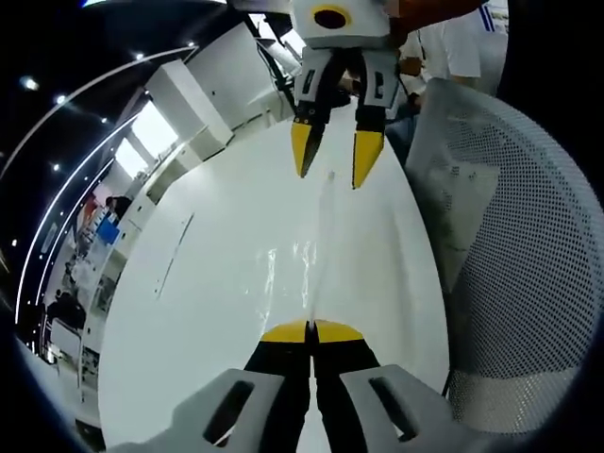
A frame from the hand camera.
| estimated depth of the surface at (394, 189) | 29.3 cm |
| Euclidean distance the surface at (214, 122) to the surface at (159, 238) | 381.2 cm |
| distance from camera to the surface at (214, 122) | 341.2 cm |
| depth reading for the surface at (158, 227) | 70.2 cm |
